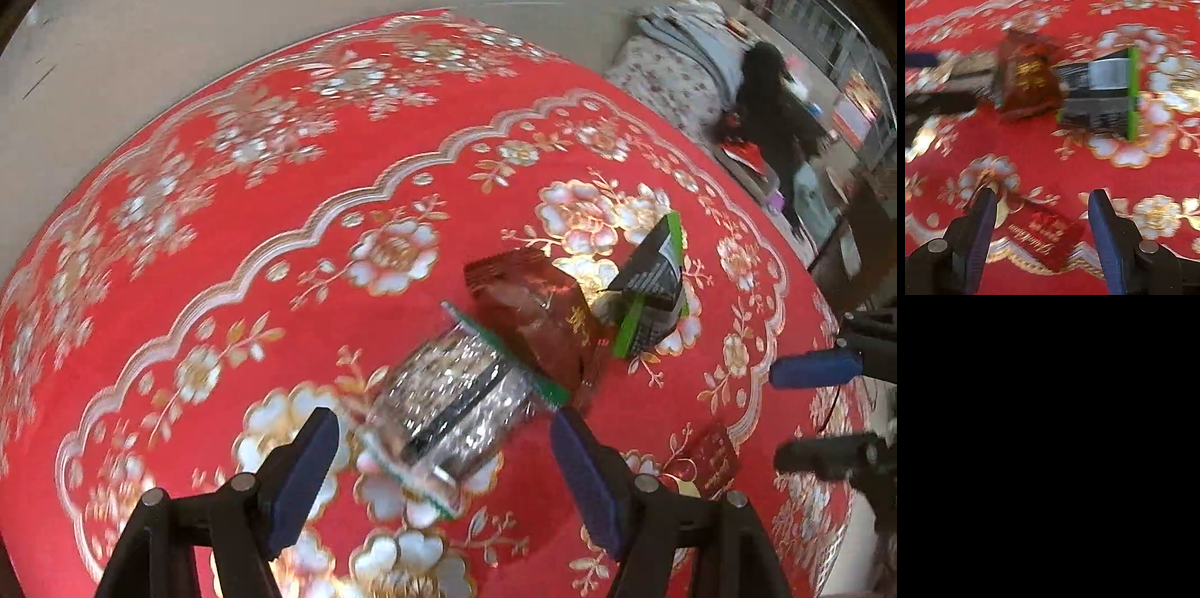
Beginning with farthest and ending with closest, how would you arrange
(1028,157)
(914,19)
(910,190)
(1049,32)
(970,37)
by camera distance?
1. (914,19)
2. (970,37)
3. (1049,32)
4. (910,190)
5. (1028,157)

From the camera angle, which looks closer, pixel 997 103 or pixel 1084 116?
pixel 1084 116

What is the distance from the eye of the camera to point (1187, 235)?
0.14 meters

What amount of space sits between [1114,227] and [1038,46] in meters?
0.15

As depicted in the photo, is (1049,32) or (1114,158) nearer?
(1114,158)

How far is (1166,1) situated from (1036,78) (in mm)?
155

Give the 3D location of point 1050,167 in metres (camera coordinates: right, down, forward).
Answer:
(-0.002, 0.014, 0.189)

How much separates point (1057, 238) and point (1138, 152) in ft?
0.26

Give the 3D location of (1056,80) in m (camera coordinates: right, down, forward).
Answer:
(0.003, -0.049, 0.194)

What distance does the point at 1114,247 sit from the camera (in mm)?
82

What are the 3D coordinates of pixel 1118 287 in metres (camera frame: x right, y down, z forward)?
(0.020, 0.042, 0.070)

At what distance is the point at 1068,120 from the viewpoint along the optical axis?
0.18m

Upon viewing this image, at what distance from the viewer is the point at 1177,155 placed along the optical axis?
0.17m

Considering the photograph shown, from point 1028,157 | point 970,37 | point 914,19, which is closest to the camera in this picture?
point 1028,157

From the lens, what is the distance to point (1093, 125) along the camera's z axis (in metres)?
0.17

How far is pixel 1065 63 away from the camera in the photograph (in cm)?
21.9

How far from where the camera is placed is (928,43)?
11.55 inches

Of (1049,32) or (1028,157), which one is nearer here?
(1028,157)

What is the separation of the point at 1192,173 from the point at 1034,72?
0.13m

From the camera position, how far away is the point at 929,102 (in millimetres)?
158

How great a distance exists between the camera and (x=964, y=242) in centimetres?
8.1

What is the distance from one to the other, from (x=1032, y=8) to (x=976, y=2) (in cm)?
9.4

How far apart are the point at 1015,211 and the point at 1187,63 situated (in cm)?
17.2
